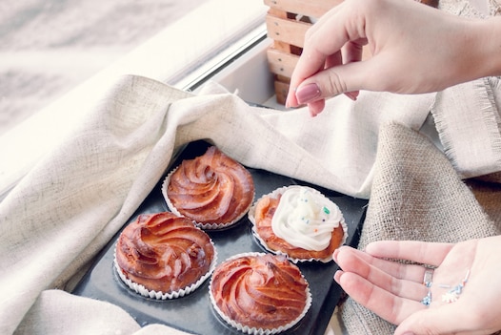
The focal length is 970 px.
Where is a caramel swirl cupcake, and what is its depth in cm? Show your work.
Pixel: (259, 293)
Endpoints: (210, 284), (310, 303)
Size in pixels = √((310 - 210)² + (303 - 284)²) = 102 px
Physical size ≈ 6.9 cm
Distance from the camera = focal length × physical size / size in pixels = 970 × 6.9 / 102 = 65.6 cm
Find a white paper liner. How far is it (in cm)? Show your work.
Pixel: (165, 294)
Endpoints: (127, 285), (210, 275)
Size in pixels = √((210 - 127)² + (285 - 275)²) = 84 px
Physical size ≈ 5.8 cm
Distance from the camera = focal length × physical size / size in pixels = 970 × 5.8 / 84 = 67.0 cm
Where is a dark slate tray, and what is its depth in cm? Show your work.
Pixel: (228, 244)
Endpoints: (82, 279), (339, 287)
Size in pixels = √((339 - 82)² + (287 - 279)²) = 257 px
Physical size ≈ 17.8 cm
Distance from the camera = focal length × physical size / size in pixels = 970 × 17.8 / 257 = 67.2 cm
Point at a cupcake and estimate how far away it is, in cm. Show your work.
Pixel: (163, 256)
Endpoints: (114, 253), (215, 259)
Size in pixels = √((215 - 114)² + (259 - 253)²) = 101 px
Physical size ≈ 7.1 cm
Distance from the camera = focal length × physical size / size in pixels = 970 × 7.1 / 101 = 68.2 cm
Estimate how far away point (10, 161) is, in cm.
76.7
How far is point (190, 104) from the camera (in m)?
0.753
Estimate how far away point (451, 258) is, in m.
0.688
